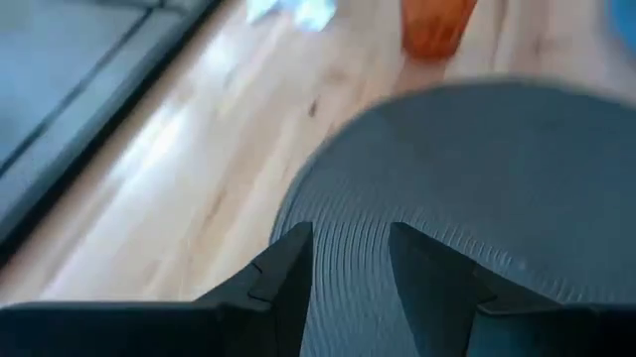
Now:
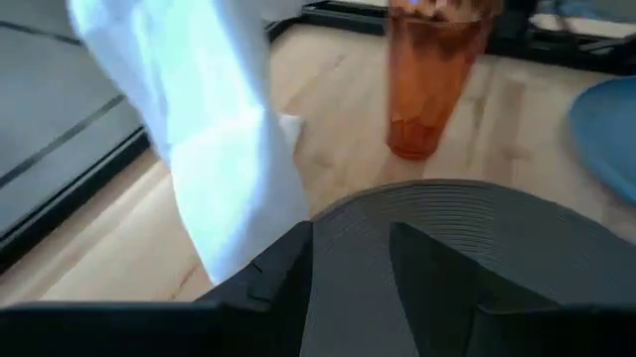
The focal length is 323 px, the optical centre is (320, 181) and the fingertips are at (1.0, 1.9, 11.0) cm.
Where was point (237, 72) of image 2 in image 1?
out of view
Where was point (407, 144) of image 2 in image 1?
[425, 46]
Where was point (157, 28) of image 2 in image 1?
out of view
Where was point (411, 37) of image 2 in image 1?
out of view
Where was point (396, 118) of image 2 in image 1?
[411, 17]
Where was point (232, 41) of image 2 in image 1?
out of view
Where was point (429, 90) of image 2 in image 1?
out of view
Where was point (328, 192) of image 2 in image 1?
[343, 107]
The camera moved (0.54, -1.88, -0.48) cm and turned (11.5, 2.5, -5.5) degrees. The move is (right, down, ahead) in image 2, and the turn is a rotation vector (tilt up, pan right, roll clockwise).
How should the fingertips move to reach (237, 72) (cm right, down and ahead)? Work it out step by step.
In image 1: out of view, so can't triangulate
Depth ≈ 15.7 cm
Right of the camera = (x - centre x) * depth / focal length = (237 - 320) * 15.7 / 323 = -4.0 cm
Down from the camera = (y - centre y) * depth / focal length = (72 - 181) * 15.7 / 323 = -5.3 cm
Offset = (right, down, depth) - fingertips = (-4.0, -5.3, 15.7) - (1.0, 1.9, 11.0) = (-5.0, -7.2, 4.7) cm
Between the fingers? no
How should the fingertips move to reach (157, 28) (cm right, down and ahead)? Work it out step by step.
In image 1: out of view, so can't triangulate
Depth ≈ 15.5 cm
Right of the camera ≈ -7.9 cm
Down from the camera ≈ -7.5 cm
Offset = (right, down, depth) - fingertips = (-7.9, -7.5, 15.5) - (1.0, 1.9, 11.0) = (-8.9, -9.4, 4.5) cm
Between the fingers? no
